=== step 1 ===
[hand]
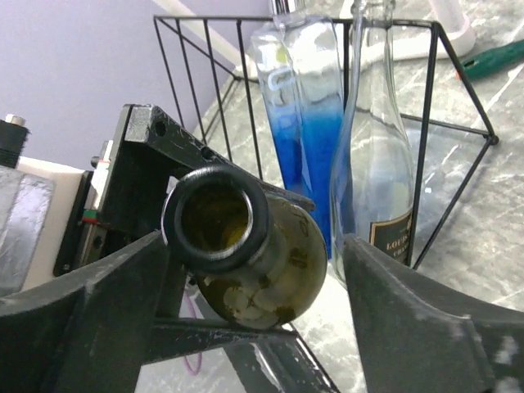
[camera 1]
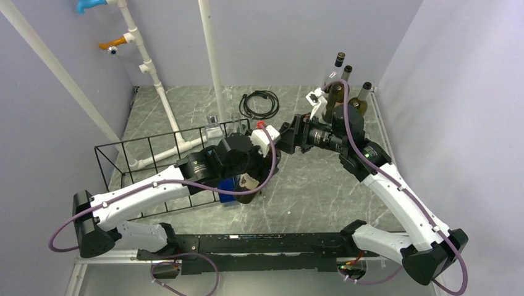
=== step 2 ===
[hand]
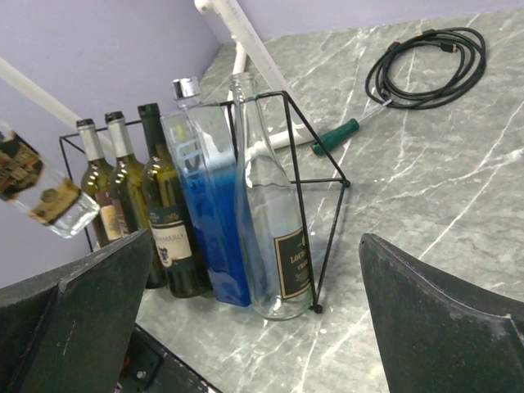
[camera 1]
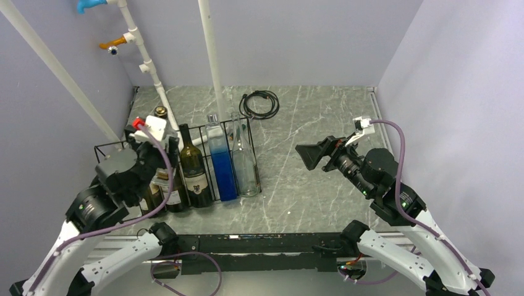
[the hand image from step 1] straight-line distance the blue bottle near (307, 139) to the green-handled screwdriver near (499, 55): 24.5 centimetres.
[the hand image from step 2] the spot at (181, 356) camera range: 55.0 centimetres.
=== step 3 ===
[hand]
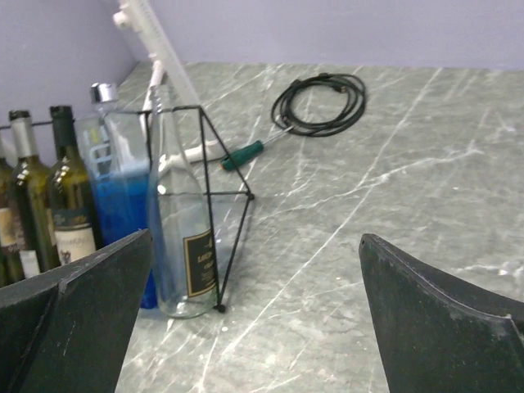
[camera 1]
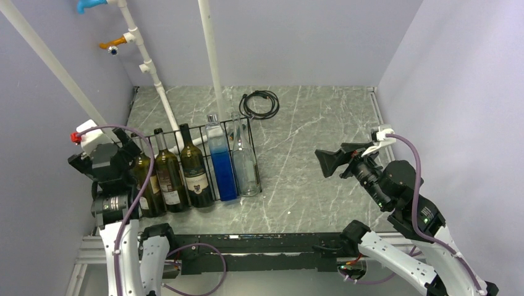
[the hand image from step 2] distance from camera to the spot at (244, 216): 43.3 centimetres.
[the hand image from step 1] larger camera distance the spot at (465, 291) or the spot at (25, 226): The spot at (465, 291).
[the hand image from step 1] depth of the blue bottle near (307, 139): 36.5 centimetres.
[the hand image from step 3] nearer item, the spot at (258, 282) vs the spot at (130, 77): The spot at (258, 282).
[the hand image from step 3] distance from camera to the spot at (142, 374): 49.2 centimetres.
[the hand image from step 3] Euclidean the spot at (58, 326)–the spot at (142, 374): 47.5 centimetres.
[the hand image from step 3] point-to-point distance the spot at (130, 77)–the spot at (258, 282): 73.2 centimetres.
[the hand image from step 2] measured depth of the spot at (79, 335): 9.4 centimetres.
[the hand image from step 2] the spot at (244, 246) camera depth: 44.7 centimetres.
